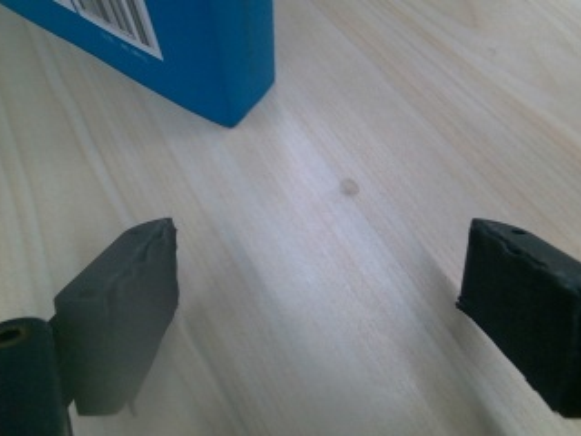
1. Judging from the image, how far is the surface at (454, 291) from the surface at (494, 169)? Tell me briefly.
Somewhere around 45 mm.
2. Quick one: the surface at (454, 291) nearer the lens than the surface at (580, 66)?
yes
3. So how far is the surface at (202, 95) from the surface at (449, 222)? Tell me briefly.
The distance is about 89 mm.
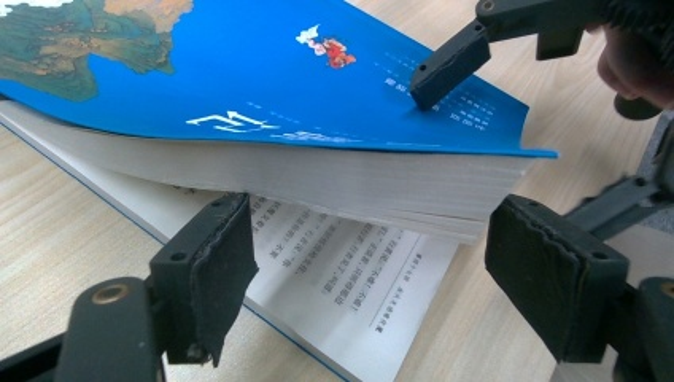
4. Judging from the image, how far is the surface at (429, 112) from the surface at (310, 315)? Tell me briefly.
Somewhere around 114 mm.
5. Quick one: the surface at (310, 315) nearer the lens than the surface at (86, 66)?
yes
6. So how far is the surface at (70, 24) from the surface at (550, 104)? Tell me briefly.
The distance is about 307 mm.
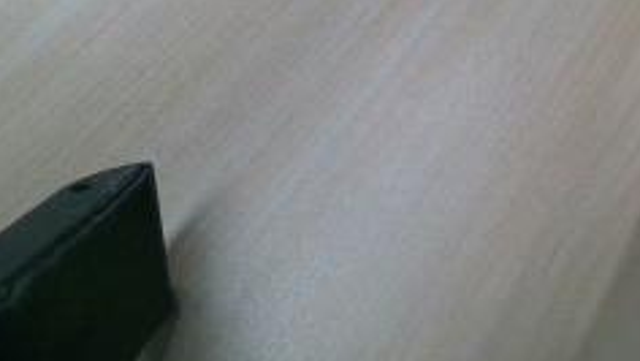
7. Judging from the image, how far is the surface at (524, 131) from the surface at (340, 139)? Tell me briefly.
Somewhere around 35 mm.
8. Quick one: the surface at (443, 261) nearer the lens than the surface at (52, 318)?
no
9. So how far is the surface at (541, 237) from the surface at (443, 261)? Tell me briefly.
The distance is about 18 mm.
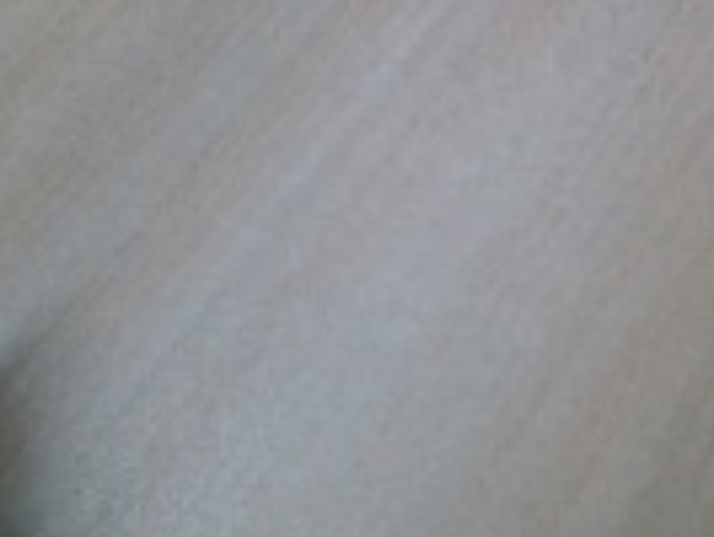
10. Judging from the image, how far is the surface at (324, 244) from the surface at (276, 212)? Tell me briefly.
Somewhere around 6 mm.
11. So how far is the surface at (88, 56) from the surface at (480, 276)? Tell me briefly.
The distance is about 47 mm.
